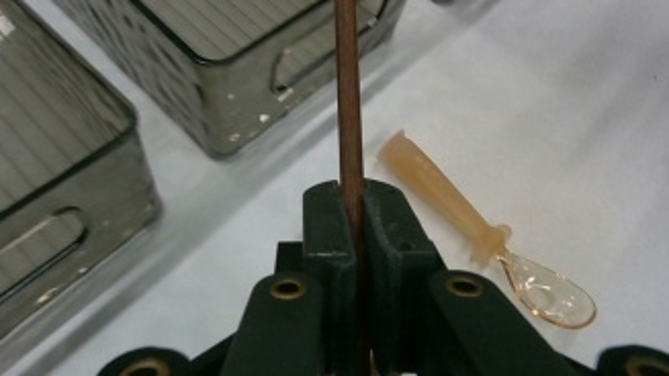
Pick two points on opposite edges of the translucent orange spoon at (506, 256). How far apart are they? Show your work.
True size ≈ 13.3 cm
Edge pixels: (383, 149), (583, 323)
Size in pixels = √((583 - 383)² + (323 - 149)²) = 265 px
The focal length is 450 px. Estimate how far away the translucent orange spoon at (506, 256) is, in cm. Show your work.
Distance from the camera = focal length · true size / size in pixels = 450 · 13.3 / 265 = 22.6 cm
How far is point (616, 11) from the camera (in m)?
0.33
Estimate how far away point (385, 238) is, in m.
0.08
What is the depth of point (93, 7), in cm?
21.7
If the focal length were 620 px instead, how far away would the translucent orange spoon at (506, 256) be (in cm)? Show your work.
Distance from the camera = focal length · true size / size in pixels = 620 · 13.3 / 265 = 31.1 cm
